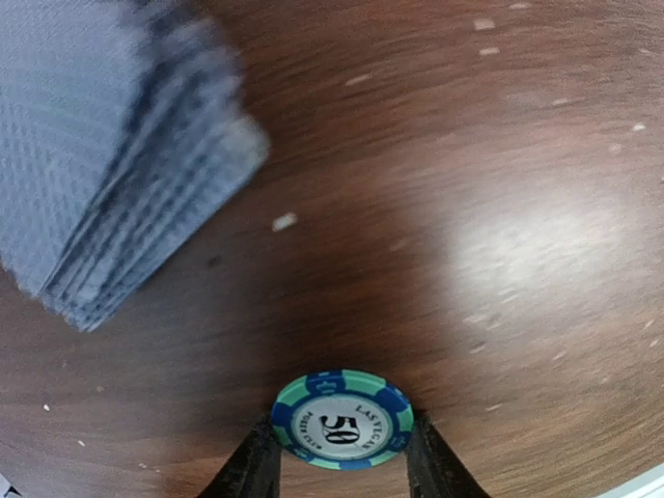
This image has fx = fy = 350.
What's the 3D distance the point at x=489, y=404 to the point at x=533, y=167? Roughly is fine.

6 cm

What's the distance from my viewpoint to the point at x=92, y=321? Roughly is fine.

7 cm

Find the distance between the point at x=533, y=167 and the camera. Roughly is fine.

6 cm

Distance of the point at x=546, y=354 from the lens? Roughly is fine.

8 cm

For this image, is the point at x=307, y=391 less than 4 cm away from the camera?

no

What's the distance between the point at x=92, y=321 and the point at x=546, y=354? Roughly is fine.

11 cm

